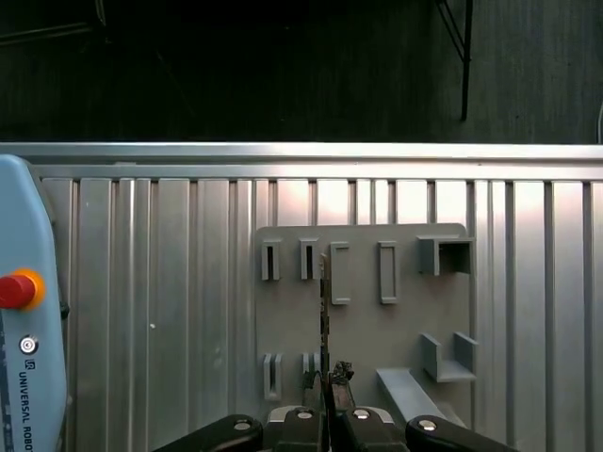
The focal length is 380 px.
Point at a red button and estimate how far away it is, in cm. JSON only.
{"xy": [17, 289], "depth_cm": 31.1}
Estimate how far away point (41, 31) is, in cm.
103.4
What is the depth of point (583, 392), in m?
0.37
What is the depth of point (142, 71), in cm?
120.5
